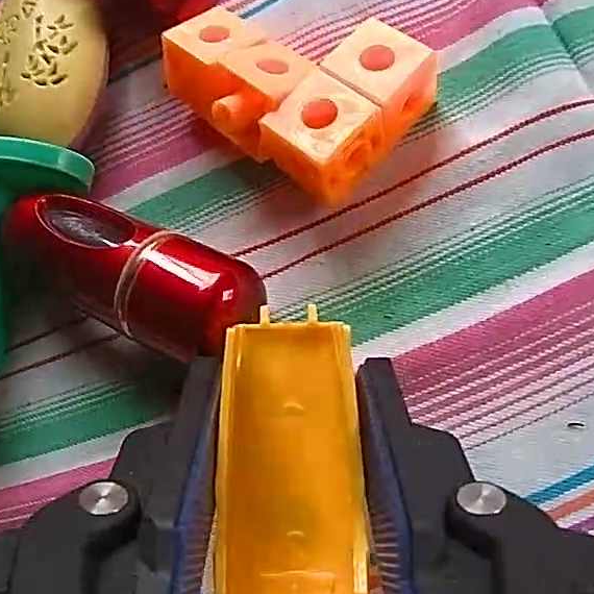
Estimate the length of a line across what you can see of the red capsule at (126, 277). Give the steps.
Physical span ≈ 2.4 cm
Opposite edges: (105, 324), (151, 225)
Span in the image = sqrt((151 - 105)^2 + (324 - 225)^2) = 109 px
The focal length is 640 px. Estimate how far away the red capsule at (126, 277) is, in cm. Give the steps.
Depth = focal length * physical span / span in the image = 640 * 2.4 / 109 = 14.1 cm
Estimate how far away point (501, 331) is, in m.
0.13
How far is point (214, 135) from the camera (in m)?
0.17
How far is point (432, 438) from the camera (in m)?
0.09
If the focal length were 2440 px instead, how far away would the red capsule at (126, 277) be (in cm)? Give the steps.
Depth = focal length * physical span / span in the image = 2440 * 2.4 / 109 = 53.7 cm
